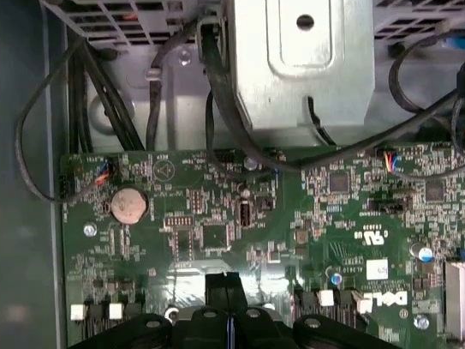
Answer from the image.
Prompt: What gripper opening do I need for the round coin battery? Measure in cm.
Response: 2.0 cm

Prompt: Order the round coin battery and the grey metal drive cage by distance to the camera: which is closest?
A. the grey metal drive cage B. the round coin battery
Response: A.

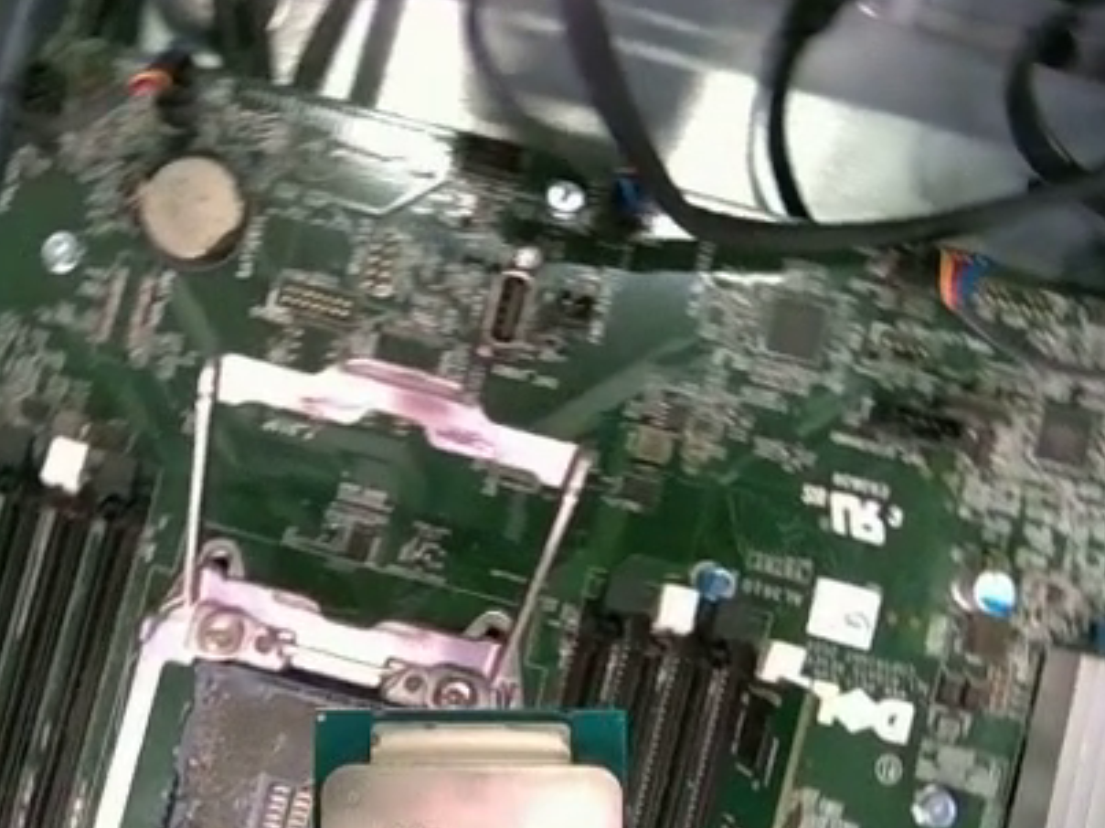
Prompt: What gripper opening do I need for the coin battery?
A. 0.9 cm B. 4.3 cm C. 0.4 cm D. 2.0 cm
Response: D.

